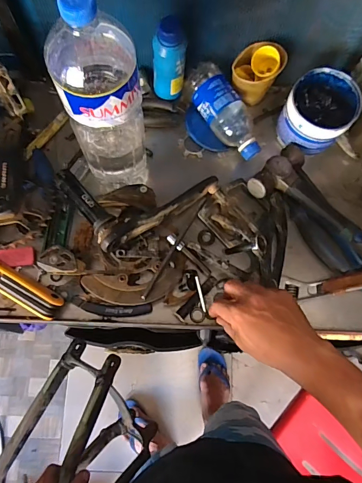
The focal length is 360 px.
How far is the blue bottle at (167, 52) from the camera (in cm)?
53.4
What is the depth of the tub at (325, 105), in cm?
55.9
